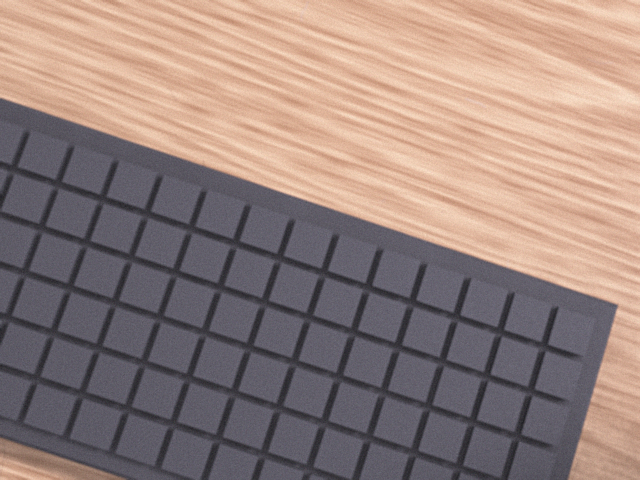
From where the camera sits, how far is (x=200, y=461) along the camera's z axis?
29.4 centimetres

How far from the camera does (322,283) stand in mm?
306

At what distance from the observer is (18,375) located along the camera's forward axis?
0.975 ft

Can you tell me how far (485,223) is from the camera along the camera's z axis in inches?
12.80

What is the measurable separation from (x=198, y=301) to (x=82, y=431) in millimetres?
68

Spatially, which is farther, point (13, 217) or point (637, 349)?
point (637, 349)

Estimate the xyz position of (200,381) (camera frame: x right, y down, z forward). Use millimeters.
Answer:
(-48, 57, 300)

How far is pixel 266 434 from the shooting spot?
299 millimetres

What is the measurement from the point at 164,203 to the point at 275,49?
0.086 metres

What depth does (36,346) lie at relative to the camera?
29.5cm

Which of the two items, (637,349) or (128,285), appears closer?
(128,285)

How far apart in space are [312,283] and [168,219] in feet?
0.213

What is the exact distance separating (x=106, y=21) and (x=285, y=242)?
127mm

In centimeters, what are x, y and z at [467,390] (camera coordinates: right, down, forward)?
(6.0, 6.1, 30.1)

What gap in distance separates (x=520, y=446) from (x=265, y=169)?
0.513 ft

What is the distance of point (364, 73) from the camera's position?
32.9 cm

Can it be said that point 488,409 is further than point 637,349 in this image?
No

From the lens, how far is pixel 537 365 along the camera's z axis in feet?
1.005

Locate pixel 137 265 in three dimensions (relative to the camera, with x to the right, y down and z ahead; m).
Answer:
(-0.074, 0.010, 0.300)

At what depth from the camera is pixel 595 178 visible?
329 mm

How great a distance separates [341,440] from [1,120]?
7.46 inches
